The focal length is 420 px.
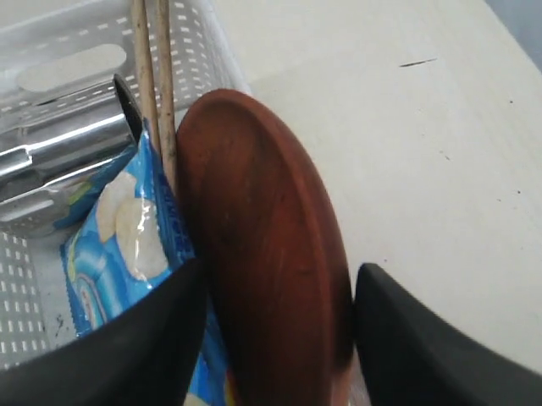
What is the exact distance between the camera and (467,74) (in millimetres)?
274

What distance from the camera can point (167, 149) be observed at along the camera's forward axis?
0.18m

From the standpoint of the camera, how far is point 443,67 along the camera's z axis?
0.28 m

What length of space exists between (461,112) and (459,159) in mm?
32

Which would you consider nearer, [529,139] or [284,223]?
[284,223]

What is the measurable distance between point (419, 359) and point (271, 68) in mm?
235

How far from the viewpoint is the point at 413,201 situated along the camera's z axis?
0.805 feet

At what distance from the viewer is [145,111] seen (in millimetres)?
180

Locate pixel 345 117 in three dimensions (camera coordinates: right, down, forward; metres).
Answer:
(0.048, -0.044, 0.266)

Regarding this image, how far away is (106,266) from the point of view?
14.9 cm

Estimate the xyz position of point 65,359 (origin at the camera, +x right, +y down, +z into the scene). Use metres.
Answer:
(-0.032, 0.027, 0.065)

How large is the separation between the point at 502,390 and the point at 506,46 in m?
0.28

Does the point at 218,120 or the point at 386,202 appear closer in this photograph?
the point at 218,120

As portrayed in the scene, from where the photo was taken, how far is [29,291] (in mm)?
228

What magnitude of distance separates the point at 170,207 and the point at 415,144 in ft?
0.57

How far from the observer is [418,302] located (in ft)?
0.30

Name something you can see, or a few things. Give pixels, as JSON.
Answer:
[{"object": "upright plate", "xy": [253, 237]}]
